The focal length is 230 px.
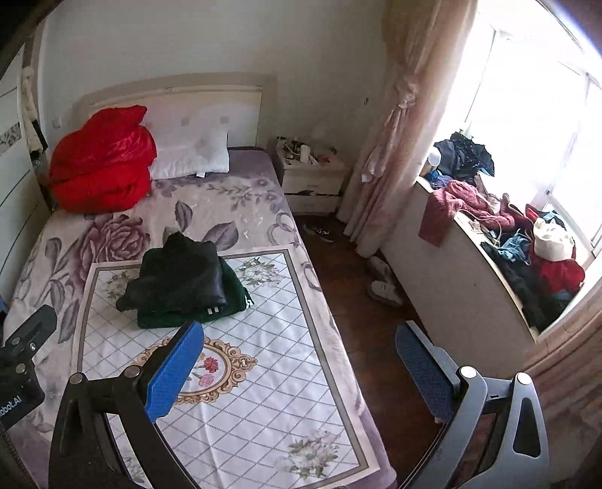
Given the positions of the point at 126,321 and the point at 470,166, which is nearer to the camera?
the point at 126,321

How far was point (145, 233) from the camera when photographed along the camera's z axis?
94.8cm

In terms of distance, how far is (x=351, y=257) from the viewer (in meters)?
1.770

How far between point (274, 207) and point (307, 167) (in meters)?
0.583

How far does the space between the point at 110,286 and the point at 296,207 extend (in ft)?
4.853

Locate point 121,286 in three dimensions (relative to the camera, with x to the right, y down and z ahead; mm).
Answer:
(-727, 124, 738)

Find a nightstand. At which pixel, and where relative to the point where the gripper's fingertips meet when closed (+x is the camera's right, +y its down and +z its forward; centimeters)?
(310, 176), offset (7.8, -64.0, 156.8)

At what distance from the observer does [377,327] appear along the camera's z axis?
1395 millimetres

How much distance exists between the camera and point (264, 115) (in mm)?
1511

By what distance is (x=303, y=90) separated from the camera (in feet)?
4.759

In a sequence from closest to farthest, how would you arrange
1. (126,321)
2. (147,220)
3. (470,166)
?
(126,321)
(147,220)
(470,166)

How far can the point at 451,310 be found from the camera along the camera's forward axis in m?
1.225

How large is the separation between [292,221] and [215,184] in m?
0.553

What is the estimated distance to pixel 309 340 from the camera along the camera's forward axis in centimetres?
79.8

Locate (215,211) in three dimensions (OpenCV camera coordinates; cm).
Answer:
(-44.1, -23.3, 114.6)

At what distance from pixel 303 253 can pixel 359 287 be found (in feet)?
2.263

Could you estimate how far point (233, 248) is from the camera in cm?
101.0

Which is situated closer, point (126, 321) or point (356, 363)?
point (126, 321)
